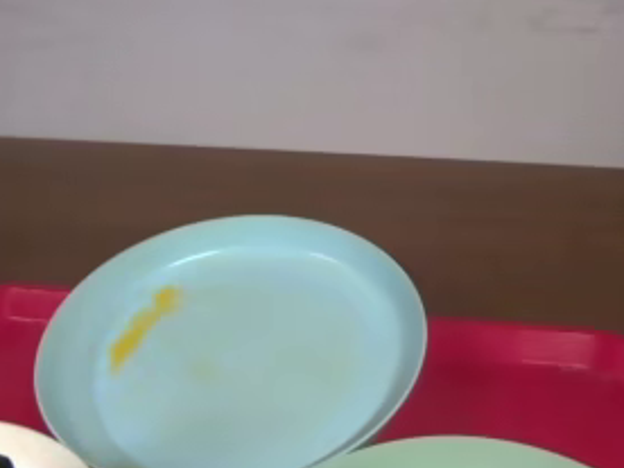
<question>Is the spot at pixel [172, 66] at less than 40 cm from the camera?</question>
<answer>No.</answer>
<question>So how far away from us is the spot at pixel [405, 191] in this picture? Answer in centimetres.</question>
<answer>56 cm.</answer>
<question>Is the spot at pixel [238, 35] nearer to the point the photo was taken from than the spot at pixel [202, 229]?</question>
<answer>No.</answer>
<question>In this photo, does the spot at pixel [136, 220] lie less than 90 cm from the point the shot was taken from?</question>
<answer>Yes.</answer>
<question>Quick check: how far is the spot at pixel [238, 35] from the spot at pixel [530, 98]? Answer in centimetres.</question>
<answer>24 cm.</answer>
<question>how far away is the spot at pixel [419, 258] from the camera in this shot
Answer in centimetres.</question>
<answer>47 cm.</answer>
